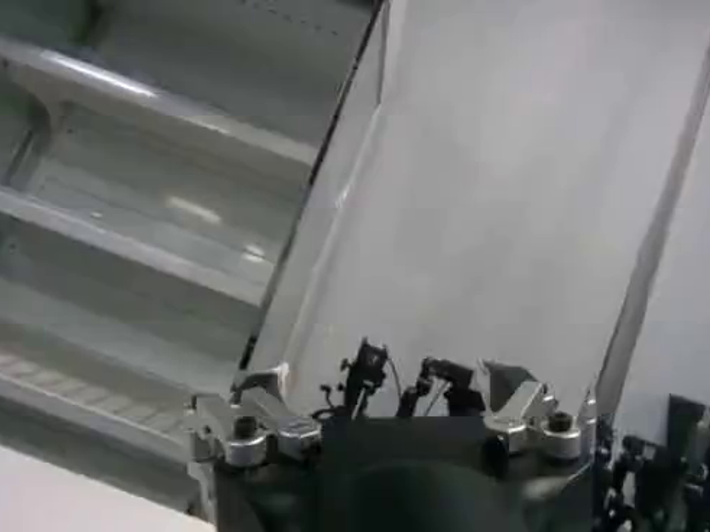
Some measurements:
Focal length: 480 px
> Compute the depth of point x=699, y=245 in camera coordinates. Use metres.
Looks like 1.637 metres.
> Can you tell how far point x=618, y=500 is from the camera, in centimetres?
The depth is 111.3 centimetres.
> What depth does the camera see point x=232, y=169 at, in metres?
The depth is 1.494 metres.
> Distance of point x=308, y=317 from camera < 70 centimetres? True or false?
false
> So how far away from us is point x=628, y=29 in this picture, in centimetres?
Depth: 172.0 centimetres.
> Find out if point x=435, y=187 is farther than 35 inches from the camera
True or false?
true
